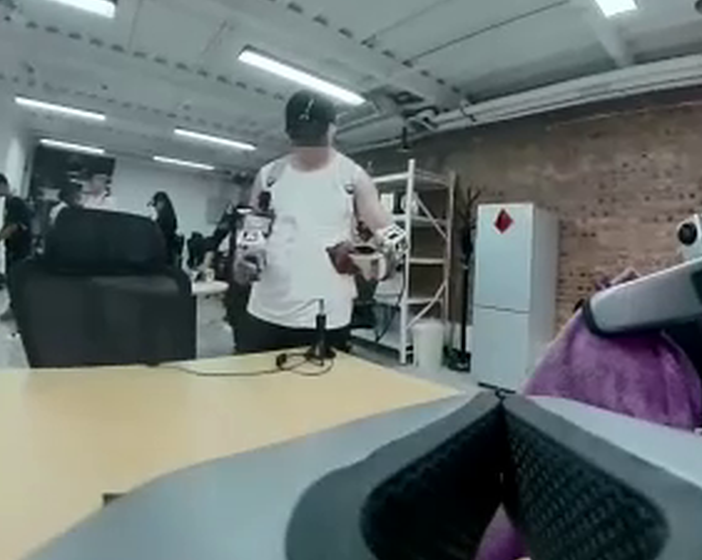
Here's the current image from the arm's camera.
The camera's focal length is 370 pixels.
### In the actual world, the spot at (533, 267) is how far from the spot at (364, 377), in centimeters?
204.6 centimeters

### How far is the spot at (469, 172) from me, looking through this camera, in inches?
146.7 inches

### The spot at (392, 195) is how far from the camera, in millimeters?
4044 millimeters

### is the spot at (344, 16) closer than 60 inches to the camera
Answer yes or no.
no

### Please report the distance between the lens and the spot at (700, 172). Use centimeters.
187.0 centimeters

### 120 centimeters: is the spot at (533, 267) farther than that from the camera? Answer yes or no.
yes

